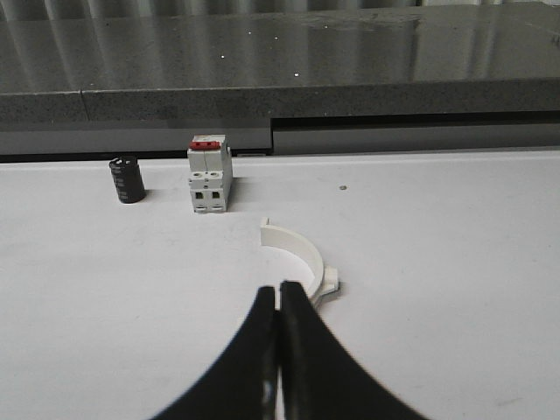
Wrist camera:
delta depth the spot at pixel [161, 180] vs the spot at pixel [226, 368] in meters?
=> 0.453
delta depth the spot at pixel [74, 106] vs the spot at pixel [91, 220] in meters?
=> 0.074
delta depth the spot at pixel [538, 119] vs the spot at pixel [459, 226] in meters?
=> 0.121
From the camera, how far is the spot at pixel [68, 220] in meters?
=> 0.464
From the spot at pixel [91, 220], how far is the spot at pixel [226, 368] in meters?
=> 0.429
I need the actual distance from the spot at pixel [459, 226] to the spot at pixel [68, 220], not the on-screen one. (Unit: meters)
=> 0.401
